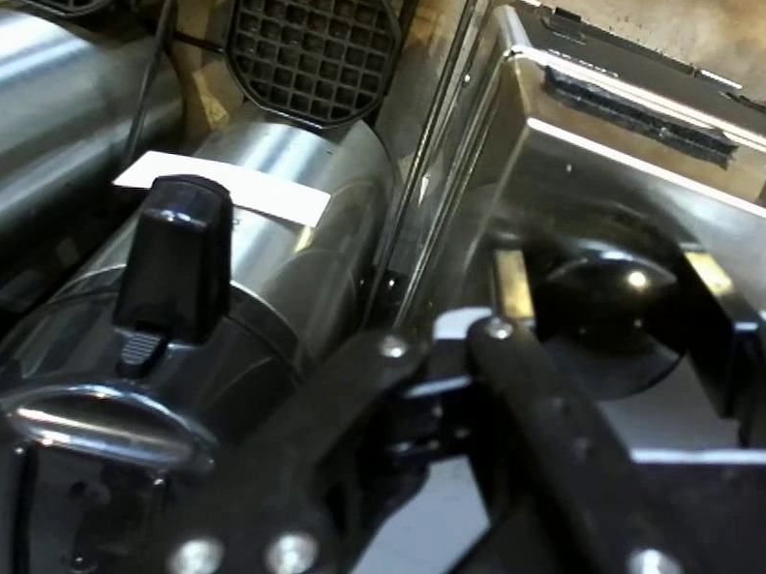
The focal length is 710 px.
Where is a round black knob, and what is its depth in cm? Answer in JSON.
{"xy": [609, 303], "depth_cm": 15.6}
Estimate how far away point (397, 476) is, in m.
0.12
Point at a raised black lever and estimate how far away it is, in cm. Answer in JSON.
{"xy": [173, 258], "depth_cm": 25.8}
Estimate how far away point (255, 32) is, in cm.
45.4
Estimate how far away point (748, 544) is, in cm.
8.1
